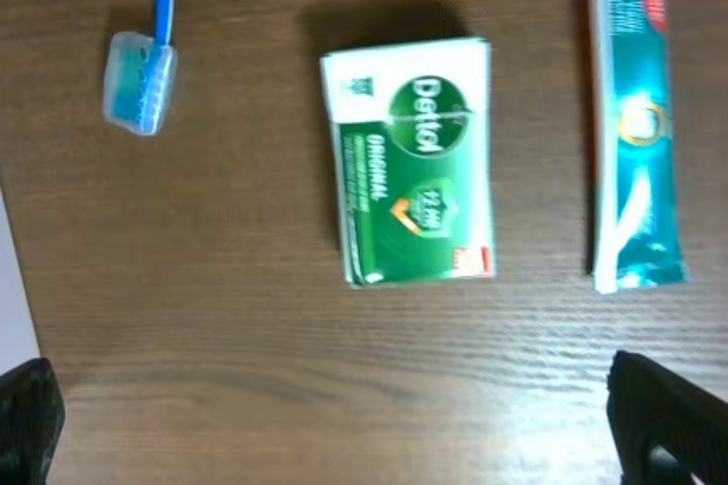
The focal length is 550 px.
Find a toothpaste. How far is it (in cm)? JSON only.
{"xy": [638, 248], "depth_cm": 20.7}
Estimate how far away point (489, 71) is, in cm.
20.9
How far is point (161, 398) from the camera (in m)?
0.255
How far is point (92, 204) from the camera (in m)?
0.237
